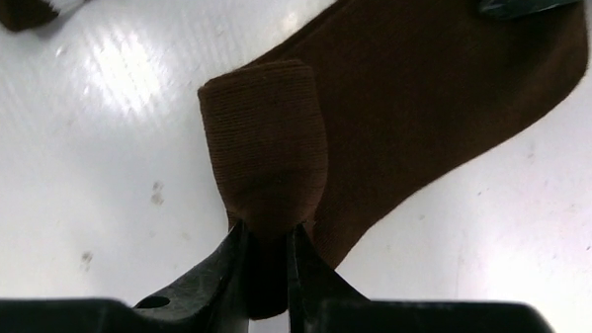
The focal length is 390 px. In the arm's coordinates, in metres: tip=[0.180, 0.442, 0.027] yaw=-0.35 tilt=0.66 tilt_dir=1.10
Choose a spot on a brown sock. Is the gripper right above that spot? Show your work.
Brown sock: at (426, 83)
Spot straight below the gripper: (270, 229)
Offset right in the image ≈ 0.063 m
Offset up in the image ≈ 0.055 m
Image right, in the arm's axes = (cos(yaw), sin(yaw)) = (cos(-0.35), sin(-0.35)) = (0.939, -0.343)
Image up, in the arm's axes = (-sin(yaw), cos(yaw)) = (0.343, 0.939)
Move = offset right * image right + offset up * image up = 0.063 * (0.939, -0.343) + 0.055 * (0.343, 0.939) = (0.078, 0.030) m
Goal = tip + move = (0.180, 0.442) + (0.078, 0.030) = (0.258, 0.472) m
Distance to move = sqrt(0.078^2 + 0.030^2) = 0.084 m
Lined up (within 0.02 m)? 0.084 >= 0.02, so no
